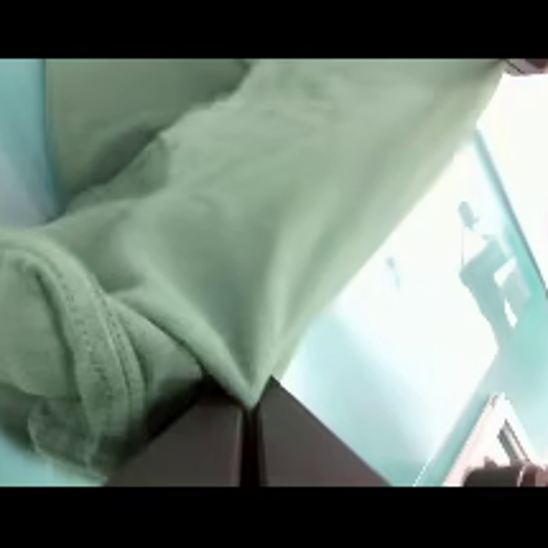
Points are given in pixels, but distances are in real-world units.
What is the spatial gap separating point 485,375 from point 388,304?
0.663ft

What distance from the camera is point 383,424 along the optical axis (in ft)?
2.176

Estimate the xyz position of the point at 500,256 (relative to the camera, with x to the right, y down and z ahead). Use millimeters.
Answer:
(328, -26, 899)

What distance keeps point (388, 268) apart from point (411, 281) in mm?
44

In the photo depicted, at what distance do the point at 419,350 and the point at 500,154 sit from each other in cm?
40.2

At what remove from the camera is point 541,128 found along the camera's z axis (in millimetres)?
1087

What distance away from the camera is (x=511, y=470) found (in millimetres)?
657

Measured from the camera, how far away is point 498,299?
2.855 feet

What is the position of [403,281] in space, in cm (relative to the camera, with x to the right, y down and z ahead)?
(15.4, 0.9, 73.1)

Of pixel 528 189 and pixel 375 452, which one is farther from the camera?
pixel 528 189

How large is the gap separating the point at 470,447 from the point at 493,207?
358 mm

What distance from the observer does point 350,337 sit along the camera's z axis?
655 mm

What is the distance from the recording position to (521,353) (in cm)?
88.2

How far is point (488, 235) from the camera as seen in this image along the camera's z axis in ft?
2.905

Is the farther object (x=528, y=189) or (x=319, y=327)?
(x=528, y=189)

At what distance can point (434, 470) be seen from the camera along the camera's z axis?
27.61 inches

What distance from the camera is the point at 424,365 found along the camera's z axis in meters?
0.730

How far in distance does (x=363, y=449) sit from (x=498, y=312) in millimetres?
344

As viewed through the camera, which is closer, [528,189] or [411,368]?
[411,368]

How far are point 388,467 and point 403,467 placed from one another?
1.09 inches

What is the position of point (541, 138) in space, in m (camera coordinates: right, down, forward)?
(0.461, -0.233, 1.077)
